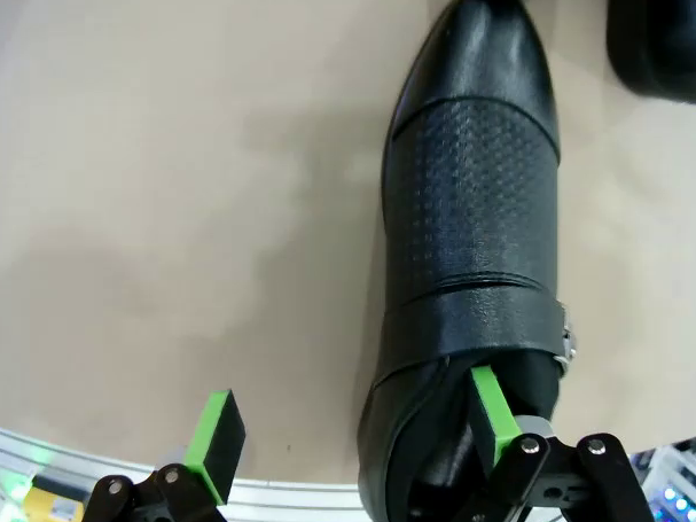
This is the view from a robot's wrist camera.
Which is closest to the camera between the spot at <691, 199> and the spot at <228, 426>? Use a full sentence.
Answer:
From the camera's viewpoint, the closer of the spot at <691, 199> and the spot at <228, 426> is the spot at <228, 426>.
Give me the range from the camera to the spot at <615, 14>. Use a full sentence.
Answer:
The estimated depth of the spot at <615, 14> from the camera is 18.4 cm.
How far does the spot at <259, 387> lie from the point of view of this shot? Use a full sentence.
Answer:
In camera coordinates, the spot at <259, 387> has a depth of 21.1 cm.
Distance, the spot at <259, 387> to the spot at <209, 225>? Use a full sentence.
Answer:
A straight line from the spot at <259, 387> to the spot at <209, 225> would be 8.9 cm long.
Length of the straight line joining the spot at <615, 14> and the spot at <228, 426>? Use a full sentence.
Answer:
Going straight from the spot at <615, 14> to the spot at <228, 426> covers 29.2 cm.
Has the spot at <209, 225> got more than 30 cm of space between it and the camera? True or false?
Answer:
false
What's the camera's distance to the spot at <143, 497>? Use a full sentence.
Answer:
Measured from the camera, the spot at <143, 497> is 8.3 cm away.
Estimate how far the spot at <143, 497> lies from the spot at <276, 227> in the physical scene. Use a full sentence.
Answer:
The 3D distance between the spot at <276, 227> and the spot at <143, 497> comes to 13.4 cm.
